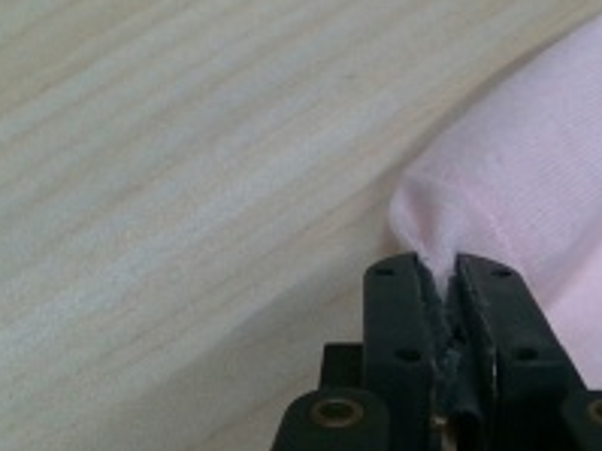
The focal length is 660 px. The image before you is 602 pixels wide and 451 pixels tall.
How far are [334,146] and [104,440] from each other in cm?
6.5

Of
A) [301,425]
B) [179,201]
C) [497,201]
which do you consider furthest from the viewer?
[179,201]

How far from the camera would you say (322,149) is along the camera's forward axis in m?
0.127

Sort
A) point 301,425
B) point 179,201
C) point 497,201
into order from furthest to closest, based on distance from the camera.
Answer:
point 179,201, point 497,201, point 301,425

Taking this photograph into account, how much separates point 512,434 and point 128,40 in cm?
10.2

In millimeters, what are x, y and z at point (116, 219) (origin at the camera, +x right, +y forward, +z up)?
(-32, 120, 1)

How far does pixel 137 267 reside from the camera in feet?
0.384

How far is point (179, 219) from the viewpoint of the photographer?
0.395 ft

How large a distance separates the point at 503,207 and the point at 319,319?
37mm

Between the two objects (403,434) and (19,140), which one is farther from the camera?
(19,140)

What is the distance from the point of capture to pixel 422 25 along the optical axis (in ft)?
0.455

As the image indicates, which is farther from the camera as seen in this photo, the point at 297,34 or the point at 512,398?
the point at 297,34

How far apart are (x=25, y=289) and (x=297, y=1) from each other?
76mm

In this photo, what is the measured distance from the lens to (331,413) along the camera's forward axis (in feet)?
0.229

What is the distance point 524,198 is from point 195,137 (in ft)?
0.200

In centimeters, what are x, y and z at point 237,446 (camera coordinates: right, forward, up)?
(-1.0, 10.7, -3.6)

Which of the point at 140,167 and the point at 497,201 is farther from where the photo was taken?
the point at 140,167

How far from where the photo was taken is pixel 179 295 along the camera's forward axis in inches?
4.56

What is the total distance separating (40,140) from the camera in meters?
0.124

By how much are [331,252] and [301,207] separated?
1.0cm

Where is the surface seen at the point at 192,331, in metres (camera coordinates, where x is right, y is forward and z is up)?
(-0.018, 0.114, -0.018)

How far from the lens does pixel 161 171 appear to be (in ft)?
0.406

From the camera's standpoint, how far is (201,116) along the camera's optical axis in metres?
0.128
